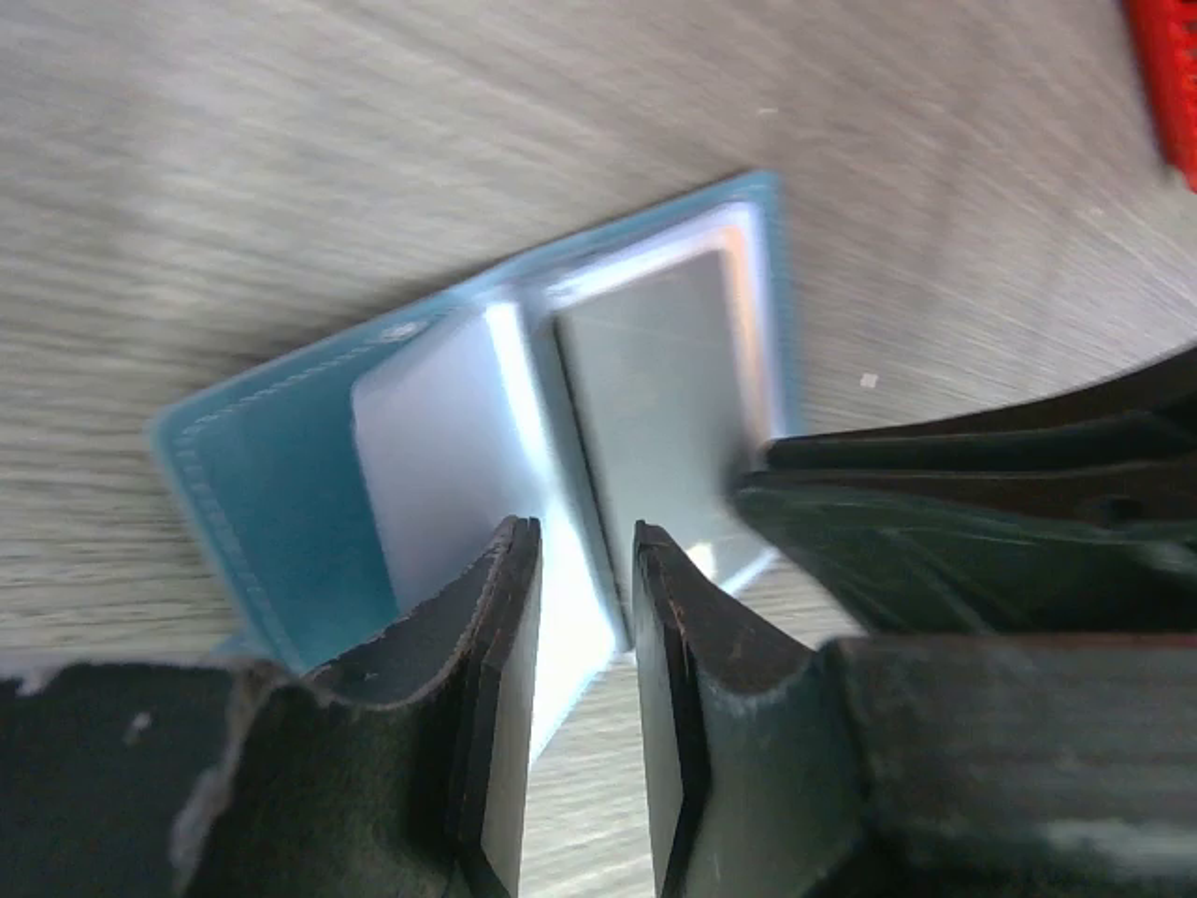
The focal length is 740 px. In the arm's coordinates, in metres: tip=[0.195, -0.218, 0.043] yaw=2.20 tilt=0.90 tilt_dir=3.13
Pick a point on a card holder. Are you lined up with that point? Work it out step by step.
Card holder: at (283, 470)
Spot straight below the gripper: (540, 524)
Error right in the image ≈ -0.049 m
Error up in the image ≈ 0.017 m
Image right, in the arm's axes = (cos(yaw), sin(yaw)) = (cos(2.20), sin(2.20)) = (-0.589, 0.808)
Image up, in the arm's axes = (-sin(yaw), cos(yaw)) = (-0.808, -0.589)
Move = error right × image right + error up × image up = -0.049 × (-0.589, 0.808) + 0.017 × (-0.808, -0.589) = (0.015, -0.050) m
Target = tip + move = (0.195, -0.218) + (0.015, -0.050) = (0.210, -0.268) m
Distance to move = √(0.015² + (-0.050)²) = 0.052 m
Lined up (within 0.02 m)? 0.052 ≥ 0.02, so no
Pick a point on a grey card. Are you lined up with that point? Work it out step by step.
Grey card: at (655, 393)
Spot straight below the gripper: (540, 524)
Error right in the image ≈ 0.030 m
Error up in the image ≈ 0.028 m
Image right, in the arm's axes = (cos(yaw), sin(yaw)) = (cos(2.20), sin(2.20)) = (-0.589, 0.808)
Image up, in the arm's axes = (-sin(yaw), cos(yaw)) = (-0.808, -0.589)
Move = error right × image right + error up × image up = 0.030 × (-0.589, 0.808) + 0.028 × (-0.808, -0.589) = (-0.040, 0.008) m
Target = tip + move = (0.195, -0.218) + (-0.040, 0.008) = (0.155, -0.210) m
Distance to move = √((-0.040)² + 0.008²) = 0.041 m
Lined up (within 0.02 m)? 0.041 ≥ 0.02, so no
